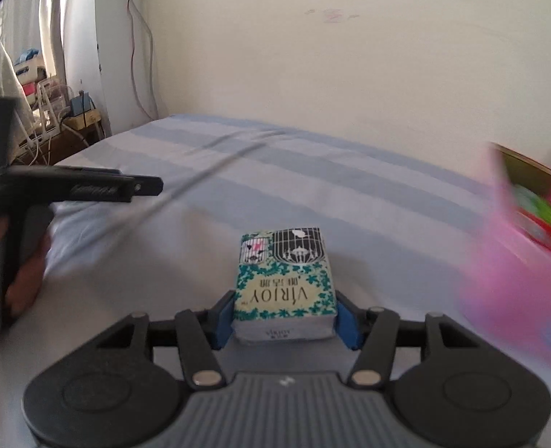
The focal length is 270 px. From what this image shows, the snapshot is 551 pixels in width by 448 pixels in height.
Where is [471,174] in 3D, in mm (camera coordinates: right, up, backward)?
(301, 81, -334)

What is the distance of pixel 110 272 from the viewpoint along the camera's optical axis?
18.2cm

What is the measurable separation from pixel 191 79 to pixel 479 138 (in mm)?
610

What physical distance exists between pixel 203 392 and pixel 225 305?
62 mm

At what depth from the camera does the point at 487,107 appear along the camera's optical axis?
0.884 feet

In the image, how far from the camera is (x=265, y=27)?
400mm

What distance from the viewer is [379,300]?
0.524ft

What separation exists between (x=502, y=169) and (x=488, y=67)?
0.15 metres

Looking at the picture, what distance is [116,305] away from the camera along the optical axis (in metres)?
0.16

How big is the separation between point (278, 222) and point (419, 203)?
0.15 metres

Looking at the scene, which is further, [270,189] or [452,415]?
[270,189]

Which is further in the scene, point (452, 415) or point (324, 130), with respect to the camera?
point (324, 130)

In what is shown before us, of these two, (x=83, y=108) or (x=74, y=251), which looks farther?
(x=83, y=108)

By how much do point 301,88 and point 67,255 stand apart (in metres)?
0.43

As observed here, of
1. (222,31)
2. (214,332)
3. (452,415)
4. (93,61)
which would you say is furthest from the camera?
(93,61)

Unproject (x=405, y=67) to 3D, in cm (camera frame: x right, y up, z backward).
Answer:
(18.8, 23.3, -31.6)

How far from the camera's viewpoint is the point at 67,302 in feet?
0.51

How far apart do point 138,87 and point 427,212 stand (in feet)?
2.66

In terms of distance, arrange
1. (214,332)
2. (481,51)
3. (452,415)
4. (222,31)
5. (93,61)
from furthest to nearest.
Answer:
(93,61) > (222,31) > (481,51) > (214,332) > (452,415)

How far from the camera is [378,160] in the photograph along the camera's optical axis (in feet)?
1.14

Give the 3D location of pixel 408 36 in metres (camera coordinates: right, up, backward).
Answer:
(0.187, 0.275, -0.285)

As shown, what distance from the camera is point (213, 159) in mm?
342

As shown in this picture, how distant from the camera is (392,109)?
14.36 inches
